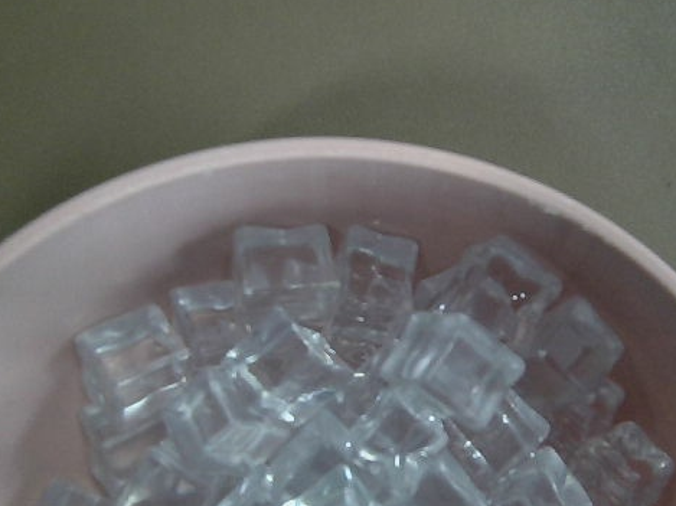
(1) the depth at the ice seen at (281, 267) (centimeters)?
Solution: Somewhere near 17 centimeters.
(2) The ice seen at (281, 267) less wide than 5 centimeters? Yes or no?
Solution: yes
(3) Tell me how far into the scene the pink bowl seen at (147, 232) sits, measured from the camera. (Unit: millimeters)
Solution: Its depth is about 145 millimeters.
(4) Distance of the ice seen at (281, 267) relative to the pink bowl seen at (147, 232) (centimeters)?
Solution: Looks like 4 centimeters.
